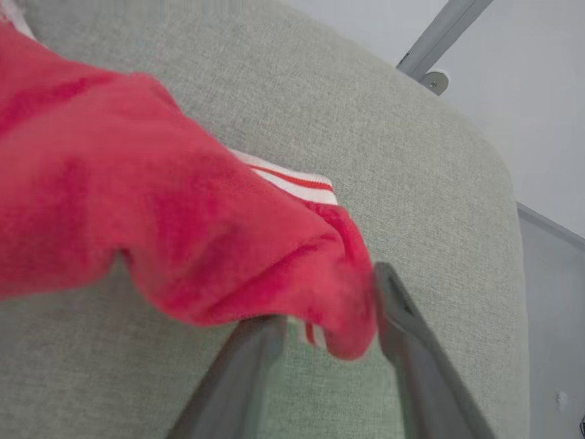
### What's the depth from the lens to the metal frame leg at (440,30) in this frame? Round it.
36 cm

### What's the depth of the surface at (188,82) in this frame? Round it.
18 cm

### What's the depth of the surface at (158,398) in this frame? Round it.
13 cm

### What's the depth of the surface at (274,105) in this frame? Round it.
20 cm

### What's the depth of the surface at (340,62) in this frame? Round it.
24 cm

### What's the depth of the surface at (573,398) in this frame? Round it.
68 cm

